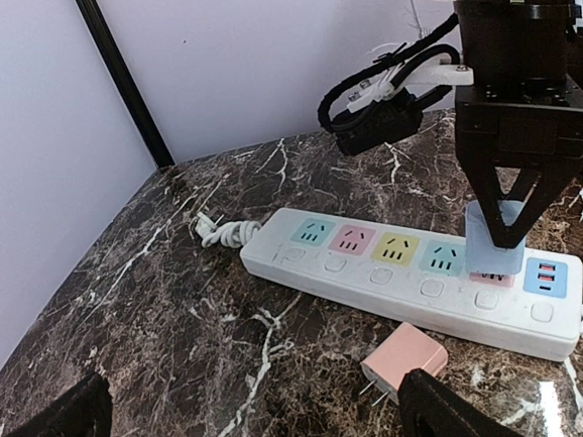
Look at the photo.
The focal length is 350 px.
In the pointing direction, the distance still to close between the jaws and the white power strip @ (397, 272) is 14.4 cm.
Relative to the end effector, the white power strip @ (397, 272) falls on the right.
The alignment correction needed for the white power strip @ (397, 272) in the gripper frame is 10.8 cm right and 5.4 cm down.
